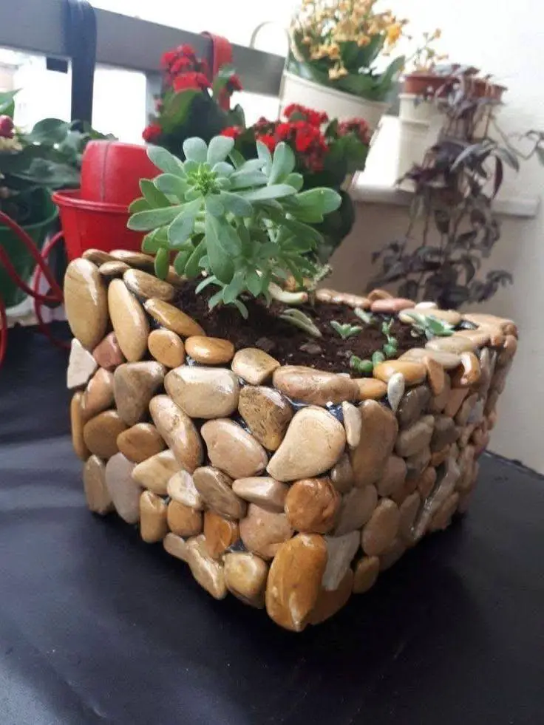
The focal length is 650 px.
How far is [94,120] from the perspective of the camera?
127cm

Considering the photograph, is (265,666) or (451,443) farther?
(451,443)

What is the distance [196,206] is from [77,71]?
2.34 feet

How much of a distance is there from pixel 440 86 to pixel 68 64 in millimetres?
714

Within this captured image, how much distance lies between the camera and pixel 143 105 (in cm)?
128

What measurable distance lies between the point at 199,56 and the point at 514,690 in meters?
1.12

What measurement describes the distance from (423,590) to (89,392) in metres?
0.35

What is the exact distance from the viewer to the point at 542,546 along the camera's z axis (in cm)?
68

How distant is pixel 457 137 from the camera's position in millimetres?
1335

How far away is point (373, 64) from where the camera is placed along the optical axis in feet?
5.09

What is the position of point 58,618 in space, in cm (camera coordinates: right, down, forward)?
(-16, 19, 48)

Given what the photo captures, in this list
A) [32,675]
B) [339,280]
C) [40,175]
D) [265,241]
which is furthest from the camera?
[339,280]

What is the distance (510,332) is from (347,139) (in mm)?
411

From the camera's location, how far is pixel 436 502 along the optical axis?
2.05 ft

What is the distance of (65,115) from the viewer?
1149 millimetres

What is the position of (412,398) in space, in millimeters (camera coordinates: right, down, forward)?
(107, 28, 498)

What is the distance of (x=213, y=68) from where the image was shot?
3.90 ft

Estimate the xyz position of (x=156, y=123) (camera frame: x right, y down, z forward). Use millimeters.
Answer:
(-158, -325, 892)

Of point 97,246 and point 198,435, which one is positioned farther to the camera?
point 97,246

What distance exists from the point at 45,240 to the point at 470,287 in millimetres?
838

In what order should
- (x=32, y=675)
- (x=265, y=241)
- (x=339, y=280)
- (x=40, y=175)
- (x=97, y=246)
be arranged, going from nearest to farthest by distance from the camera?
(x=32, y=675), (x=265, y=241), (x=97, y=246), (x=40, y=175), (x=339, y=280)

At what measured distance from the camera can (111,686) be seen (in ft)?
1.41

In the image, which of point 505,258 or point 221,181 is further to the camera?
point 505,258
